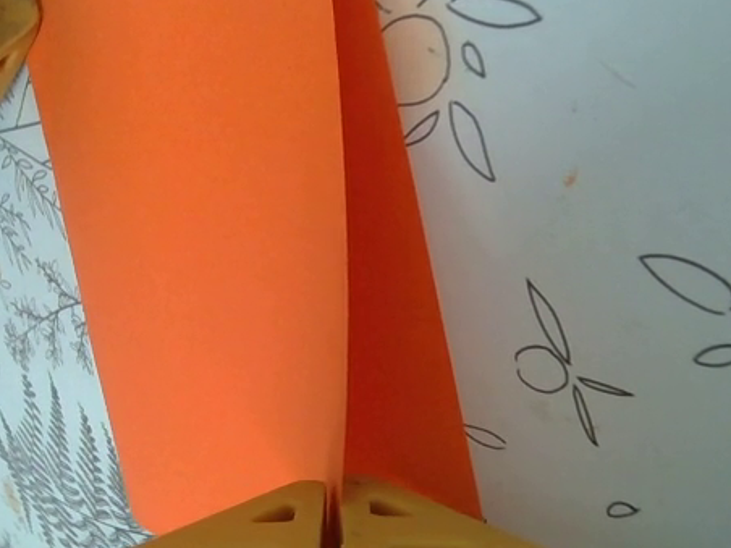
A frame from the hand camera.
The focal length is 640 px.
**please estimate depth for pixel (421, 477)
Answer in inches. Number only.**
4

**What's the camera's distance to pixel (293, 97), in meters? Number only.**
0.09

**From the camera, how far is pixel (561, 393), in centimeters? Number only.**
8

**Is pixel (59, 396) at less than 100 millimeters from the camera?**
Nope.

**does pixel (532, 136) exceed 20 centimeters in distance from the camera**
Nope.

